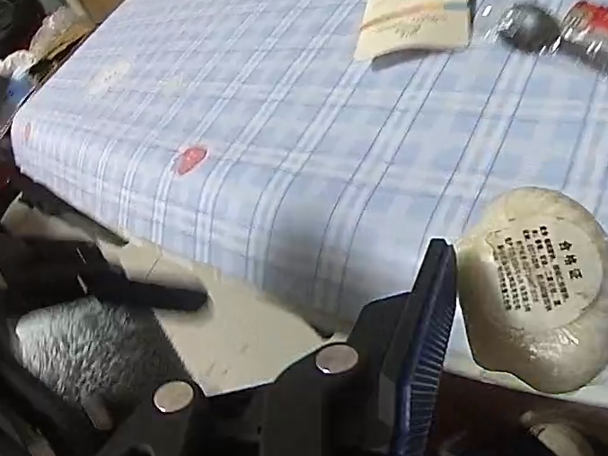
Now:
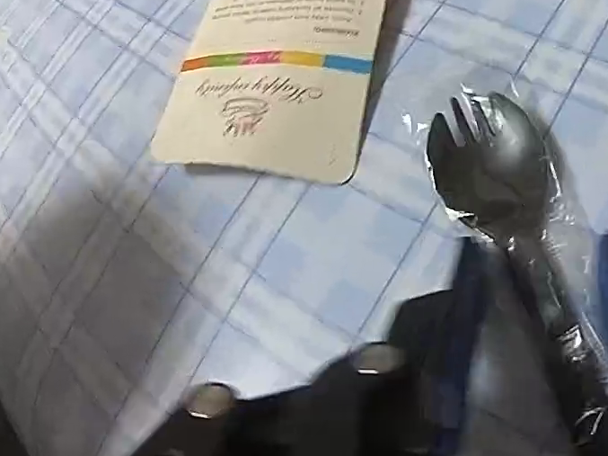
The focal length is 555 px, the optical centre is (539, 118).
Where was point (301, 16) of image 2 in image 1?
out of view
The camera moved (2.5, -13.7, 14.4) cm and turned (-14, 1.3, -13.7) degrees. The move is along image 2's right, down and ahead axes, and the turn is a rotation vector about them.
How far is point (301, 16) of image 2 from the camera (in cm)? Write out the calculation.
Match in image 1: out of view, so can't triangulate
Depth ≈ 15.8 cm
